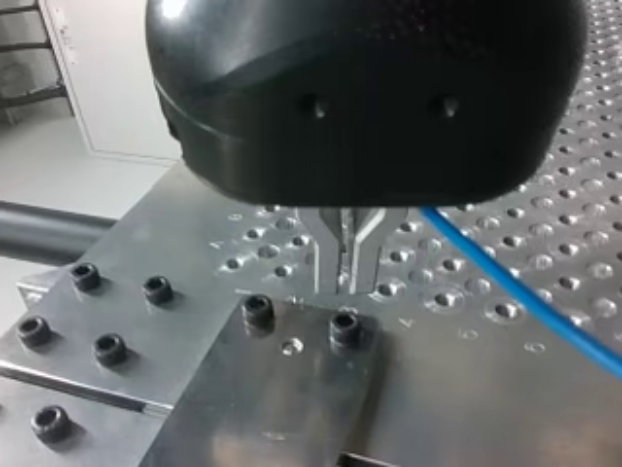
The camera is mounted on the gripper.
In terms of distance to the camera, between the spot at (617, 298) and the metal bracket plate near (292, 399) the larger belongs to the spot at (617, 298).
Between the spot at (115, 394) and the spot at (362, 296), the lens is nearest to the spot at (115, 394).
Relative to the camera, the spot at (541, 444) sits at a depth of 0.158 m.
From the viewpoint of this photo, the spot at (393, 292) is 0.210 m away.
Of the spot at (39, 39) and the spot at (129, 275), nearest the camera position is the spot at (129, 275).
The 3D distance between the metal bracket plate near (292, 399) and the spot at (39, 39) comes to 1.964 m.
